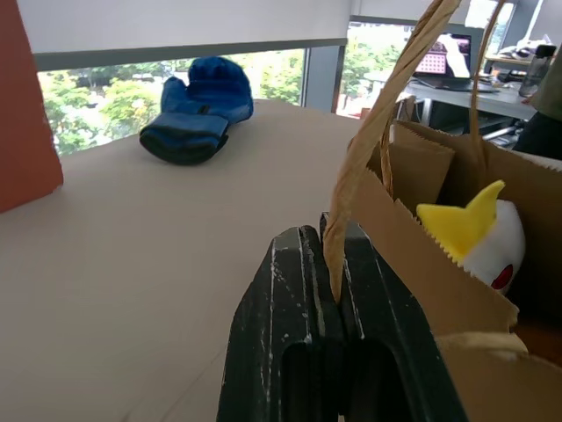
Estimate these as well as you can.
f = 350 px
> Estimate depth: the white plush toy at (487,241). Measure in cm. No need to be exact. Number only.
23
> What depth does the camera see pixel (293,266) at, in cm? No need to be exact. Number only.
7
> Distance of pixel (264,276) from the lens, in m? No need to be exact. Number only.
0.07
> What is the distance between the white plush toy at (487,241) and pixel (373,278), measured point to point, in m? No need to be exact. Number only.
0.20
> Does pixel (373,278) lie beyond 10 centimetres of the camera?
Nope.
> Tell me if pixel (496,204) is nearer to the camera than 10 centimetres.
Nope.
